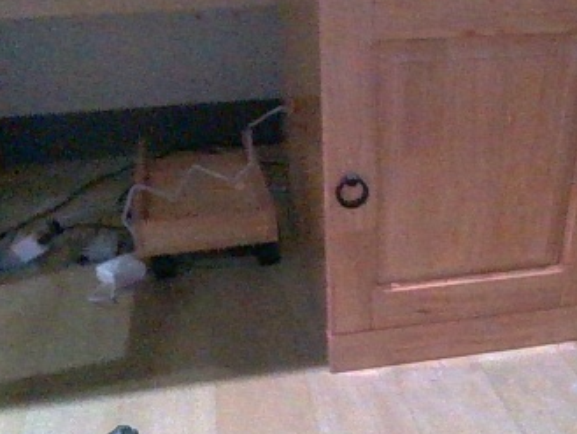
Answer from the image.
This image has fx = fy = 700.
**quick check: the cupboard door at (477, 150) or the spot at (114, 380) closer to cam?**
The cupboard door at (477, 150).

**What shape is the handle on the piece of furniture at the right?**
A round ring

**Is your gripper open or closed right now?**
Can't tell; the gripper isn't clearly visible

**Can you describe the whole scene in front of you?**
You are looking at the lower part of a wooden desk or cabinet, with a panelled door on the right that has a dark metal pull. In the shadowy space to the left is a low wooden stand with dark feet, surrounded by cables and some whitish objects. The floor is pale and looks like wood.

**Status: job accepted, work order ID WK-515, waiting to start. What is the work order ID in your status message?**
The work order ID is WK-515.

**What's the range from the camera to the spot at (342, 334)?**
About 936 millimetres.

